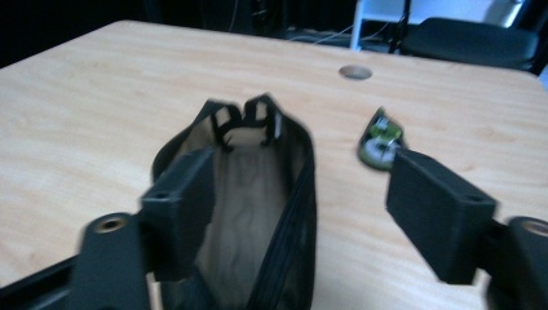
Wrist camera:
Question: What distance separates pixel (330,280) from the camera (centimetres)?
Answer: 20.0

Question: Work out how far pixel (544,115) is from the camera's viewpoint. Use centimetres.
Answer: 33.6

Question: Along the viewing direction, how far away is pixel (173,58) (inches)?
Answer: 18.9

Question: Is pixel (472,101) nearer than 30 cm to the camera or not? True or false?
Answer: false

